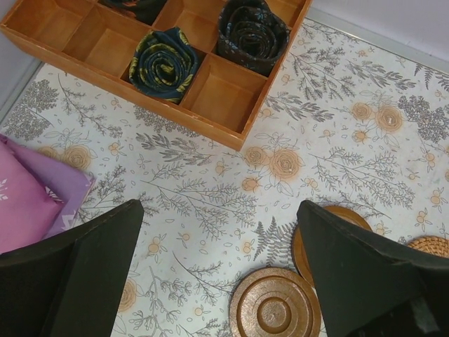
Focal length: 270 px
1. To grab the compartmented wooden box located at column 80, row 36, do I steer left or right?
left
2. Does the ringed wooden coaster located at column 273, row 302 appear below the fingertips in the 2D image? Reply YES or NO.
YES
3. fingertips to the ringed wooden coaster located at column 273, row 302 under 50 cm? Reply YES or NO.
YES
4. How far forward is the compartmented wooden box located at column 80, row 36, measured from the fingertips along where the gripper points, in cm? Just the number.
29.0
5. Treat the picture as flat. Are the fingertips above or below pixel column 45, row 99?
below
